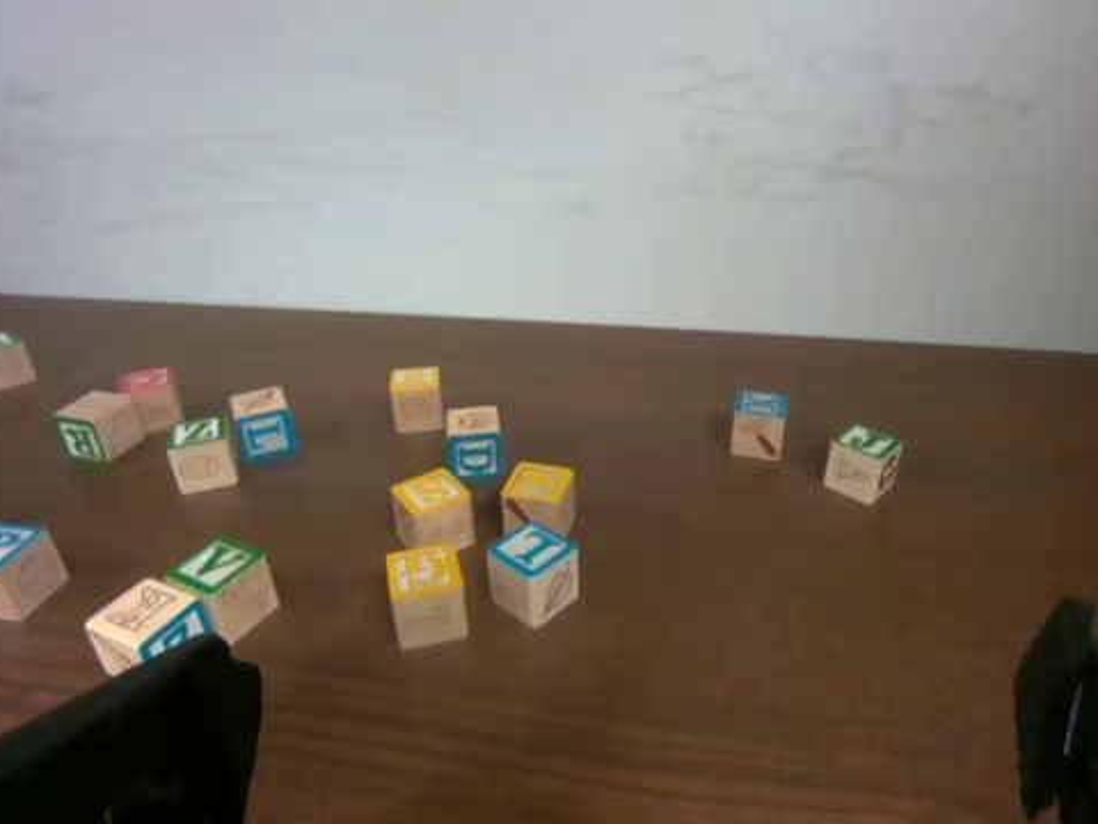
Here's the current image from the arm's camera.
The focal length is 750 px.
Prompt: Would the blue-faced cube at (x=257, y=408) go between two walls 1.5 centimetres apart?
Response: No

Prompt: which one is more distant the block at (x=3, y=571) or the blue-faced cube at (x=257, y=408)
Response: blue-faced cube

